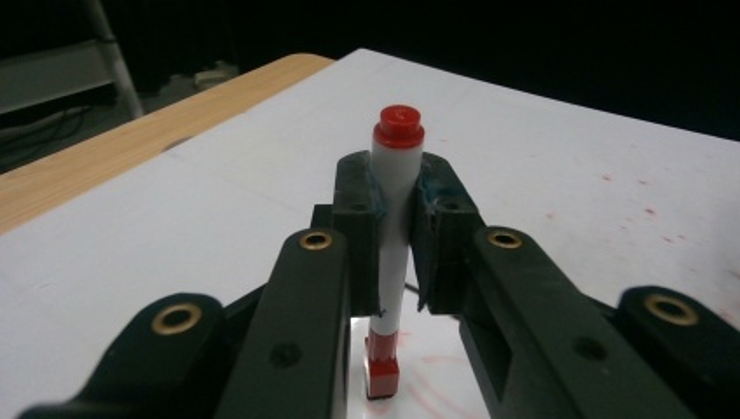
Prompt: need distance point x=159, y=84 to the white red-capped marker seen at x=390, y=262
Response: Around 82.0 inches, point to point.

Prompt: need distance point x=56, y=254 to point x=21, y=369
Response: Around 2.7 inches, point to point.

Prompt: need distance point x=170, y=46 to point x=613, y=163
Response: Around 78.9 inches, point to point.

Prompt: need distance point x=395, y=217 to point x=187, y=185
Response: Around 7.9 inches, point to point.

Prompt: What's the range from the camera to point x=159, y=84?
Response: It's 71.4 inches away.

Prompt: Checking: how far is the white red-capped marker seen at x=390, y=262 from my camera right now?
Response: Roughly 4.2 inches from the viewpoint.

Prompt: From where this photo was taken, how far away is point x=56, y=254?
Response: 8.0 inches, roughly.

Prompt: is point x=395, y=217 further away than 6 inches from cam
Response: no

